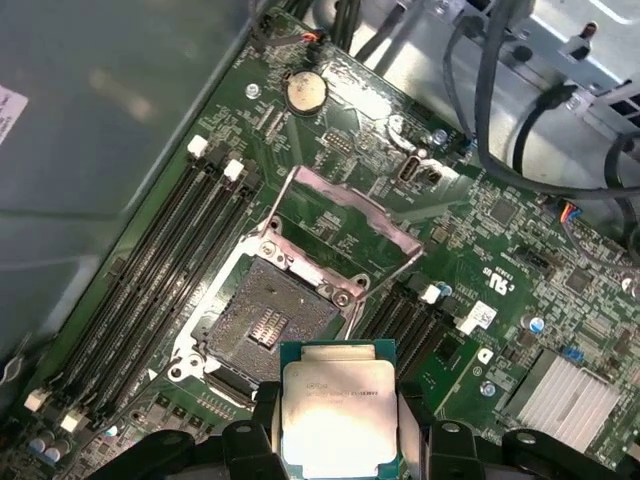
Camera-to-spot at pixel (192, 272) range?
That's 8.0 in.

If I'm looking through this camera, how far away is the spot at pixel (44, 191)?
5.1 in.

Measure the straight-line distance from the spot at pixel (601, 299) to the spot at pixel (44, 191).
Roughly 10.6 in in a straight line.

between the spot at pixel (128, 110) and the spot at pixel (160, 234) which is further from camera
The spot at pixel (160, 234) is farther.

